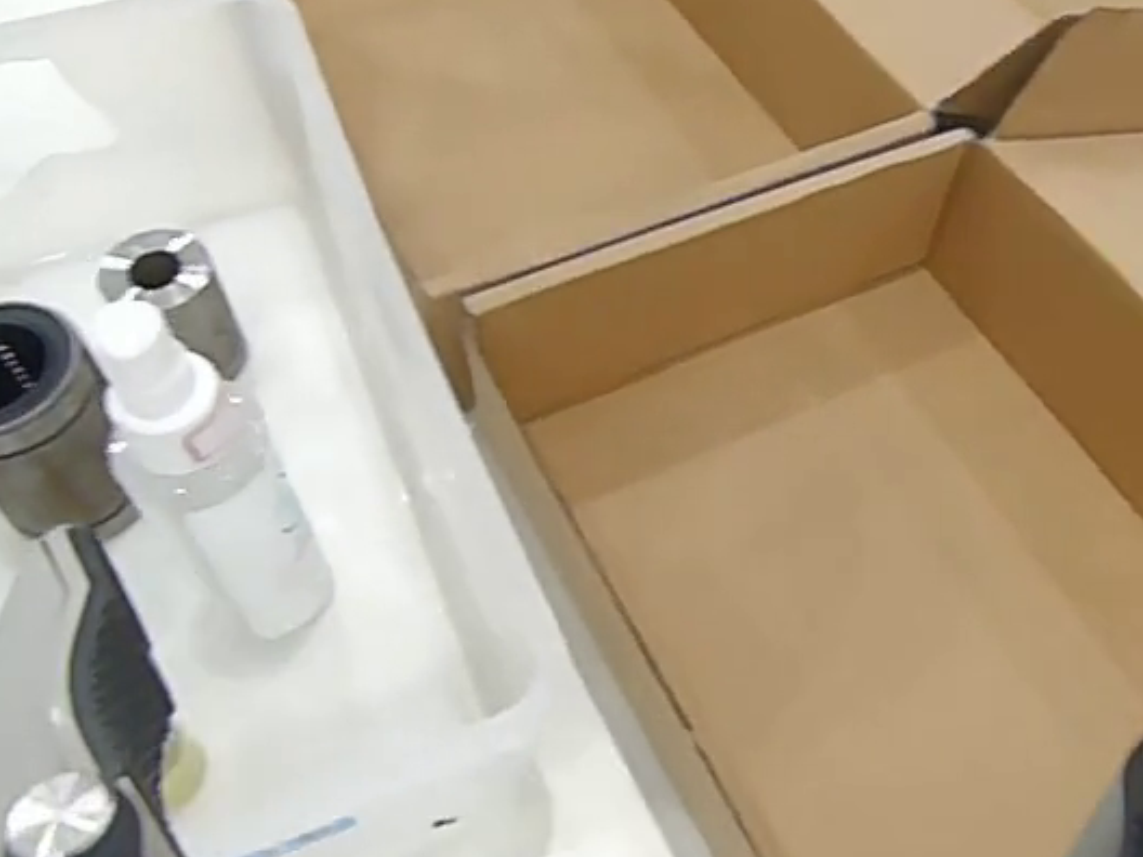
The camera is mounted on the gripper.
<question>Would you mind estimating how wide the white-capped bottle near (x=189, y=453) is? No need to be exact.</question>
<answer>Just about 36 millimetres.</answer>
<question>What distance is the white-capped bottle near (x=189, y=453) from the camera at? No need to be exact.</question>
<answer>Maybe 253 millimetres.</answer>
